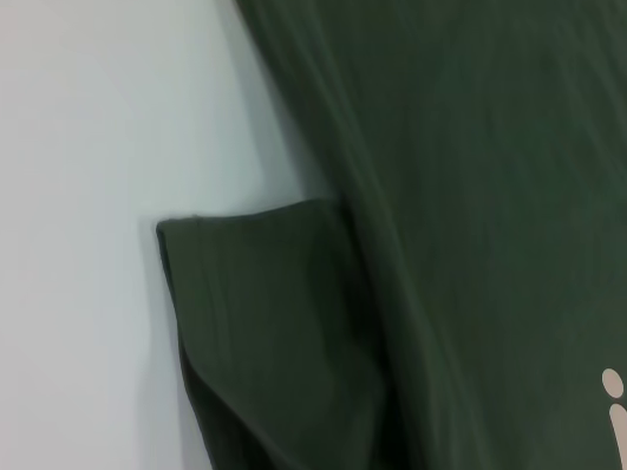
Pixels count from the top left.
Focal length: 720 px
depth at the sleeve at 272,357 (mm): 246
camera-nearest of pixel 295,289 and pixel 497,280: pixel 295,289
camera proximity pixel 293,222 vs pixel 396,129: pixel 293,222
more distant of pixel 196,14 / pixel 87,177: pixel 196,14
